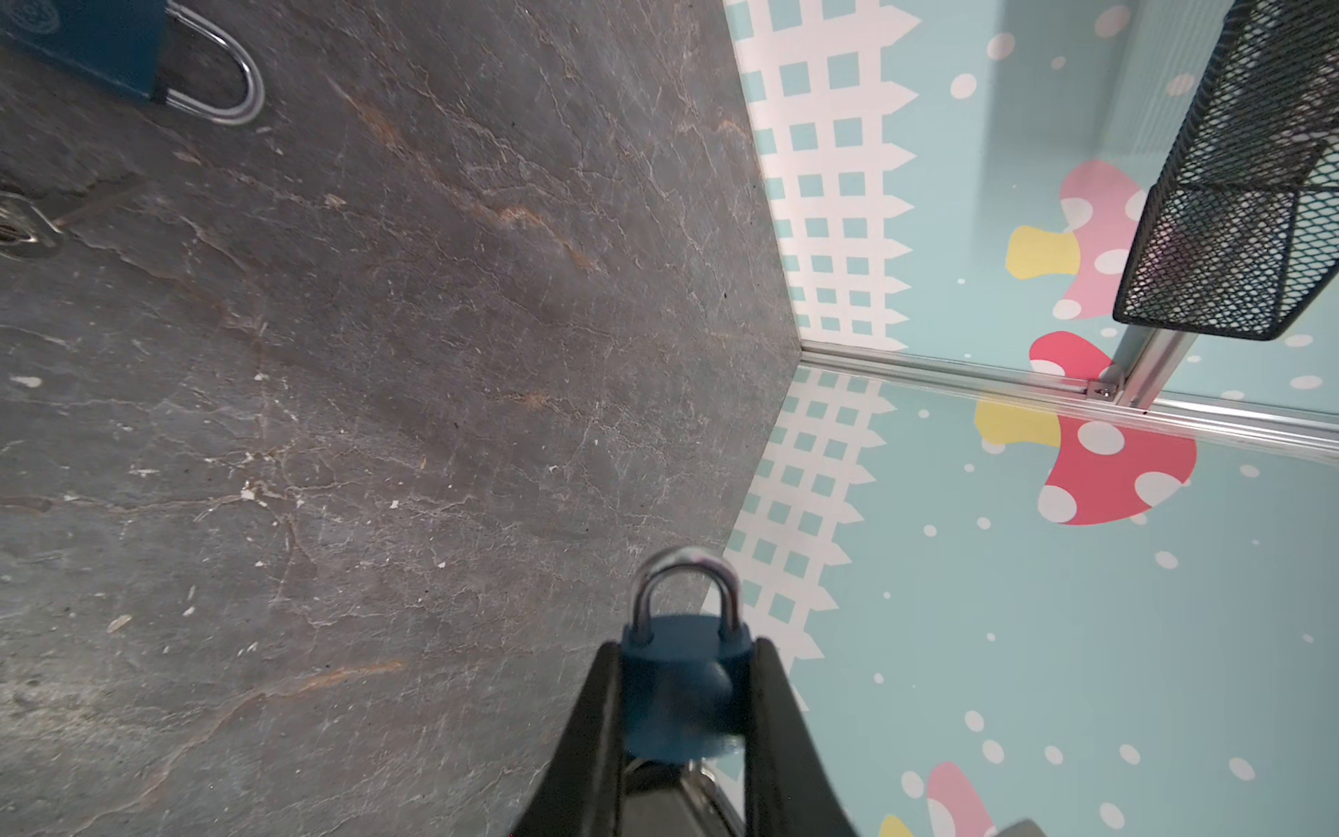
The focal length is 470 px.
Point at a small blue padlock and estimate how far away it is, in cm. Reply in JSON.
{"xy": [685, 652], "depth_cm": 8.6}
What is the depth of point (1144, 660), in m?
0.49
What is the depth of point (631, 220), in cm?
37.6
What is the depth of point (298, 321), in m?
0.21
